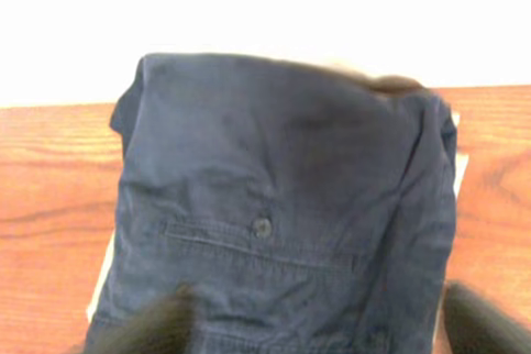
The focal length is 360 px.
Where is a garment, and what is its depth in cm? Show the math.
Location: (286, 207)
Edges: (118, 201), (452, 238)
Span in the image = √((452 − 118)² + (238 − 201)²) = 336 px
Physical span ≈ 24.3 cm
Depth = focal length × physical span ÷ span in the image = 360 × 24.3 ÷ 336 = 26.0 cm
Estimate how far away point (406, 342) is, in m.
0.242
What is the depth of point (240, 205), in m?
0.255
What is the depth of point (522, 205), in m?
0.315
